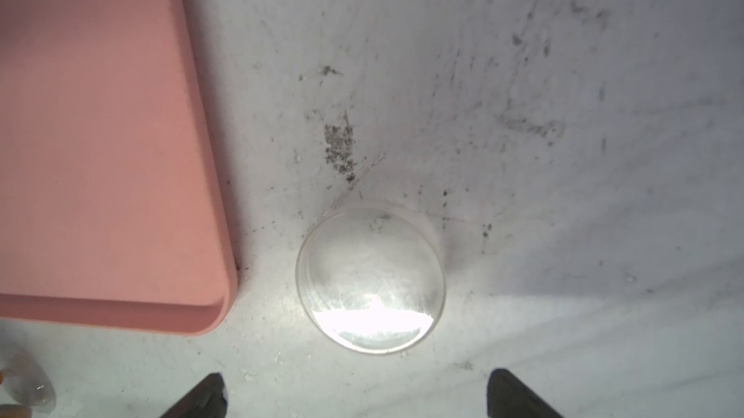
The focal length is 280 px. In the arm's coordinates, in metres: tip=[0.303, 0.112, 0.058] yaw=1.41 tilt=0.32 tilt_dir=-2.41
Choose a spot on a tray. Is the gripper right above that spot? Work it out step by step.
Tray: pixel (74, 139)
Where the gripper would land: (378, 314)
Gap right in the picture ≈ -0.162 m
Gap up in the picture ≈ 0.078 m
Picture right, in the arm's axes = (cos(yaw), sin(yaw)) = (cos(1.41), sin(1.41)) = (0.160, 0.987)
Picture up, in the arm's axes = (-sin(yaw), cos(yaw)) = (-0.987, 0.160)
Move = gap right × picture right + gap up × picture up = -0.162 × (0.160, 0.987) + 0.078 × (-0.987, 0.160) = (-0.103, -0.147) m
New position = tip + move = (0.303, 0.112) + (-0.103, -0.147) = (0.200, -0.035) m
Length of the move = √((-0.103)² + (-0.147)²) = 0.179 m
Lined up (within 0.02 m)? 0.179 ≥ 0.02, so no
